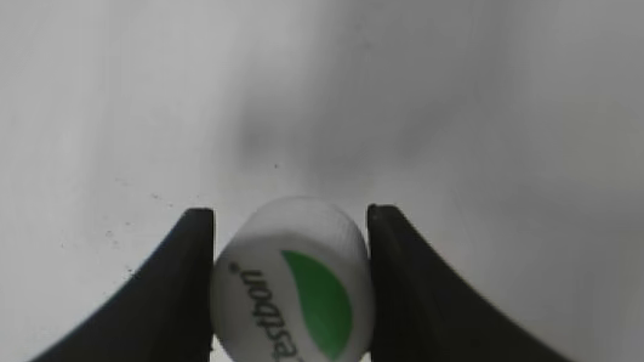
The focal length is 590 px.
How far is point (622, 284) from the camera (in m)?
0.143
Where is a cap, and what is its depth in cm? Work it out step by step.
Location: (294, 292)
Edge pixels: (210, 293), (374, 293)
Apparent size = 374 - 210 = 164 px
True size ≈ 2.9 cm
Depth = focal length · true size / apparent size = 590 · 2.9 / 164 = 10.4 cm
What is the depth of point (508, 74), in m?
0.134
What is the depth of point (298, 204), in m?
0.113
